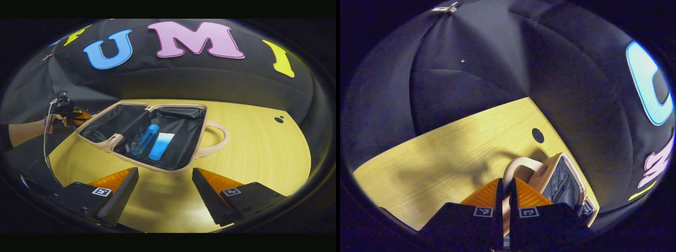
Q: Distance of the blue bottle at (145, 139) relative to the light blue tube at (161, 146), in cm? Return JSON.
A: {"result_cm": 6.6}
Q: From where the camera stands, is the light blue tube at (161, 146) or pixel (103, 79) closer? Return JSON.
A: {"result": "light blue tube at (161, 146)"}
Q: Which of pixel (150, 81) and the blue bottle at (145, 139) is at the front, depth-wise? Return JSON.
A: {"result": "blue bottle at (145, 139)"}
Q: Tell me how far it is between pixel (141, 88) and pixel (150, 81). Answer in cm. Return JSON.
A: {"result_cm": 8.8}
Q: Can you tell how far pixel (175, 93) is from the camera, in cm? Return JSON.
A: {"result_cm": 56.3}
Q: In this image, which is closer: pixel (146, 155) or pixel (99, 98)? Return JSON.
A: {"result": "pixel (146, 155)"}
